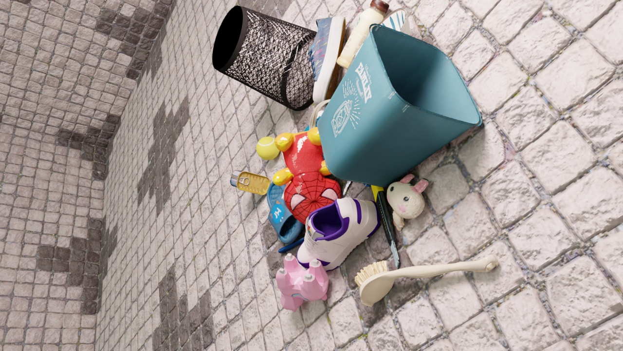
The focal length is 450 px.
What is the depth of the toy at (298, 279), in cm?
95.9
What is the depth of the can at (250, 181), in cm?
124.8
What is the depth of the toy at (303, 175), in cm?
97.7
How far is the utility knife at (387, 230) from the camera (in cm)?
84.9
